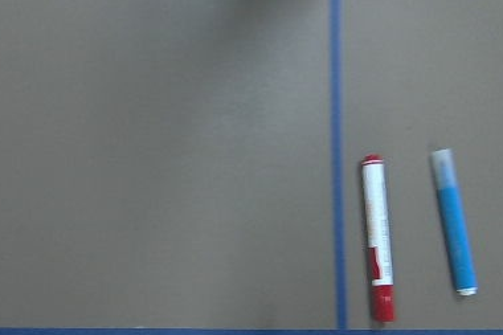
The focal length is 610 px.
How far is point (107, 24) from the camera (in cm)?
48.9
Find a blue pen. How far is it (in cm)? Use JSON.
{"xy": [440, 158], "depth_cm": 56.2}
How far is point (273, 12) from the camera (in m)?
0.537
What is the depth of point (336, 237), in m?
0.525
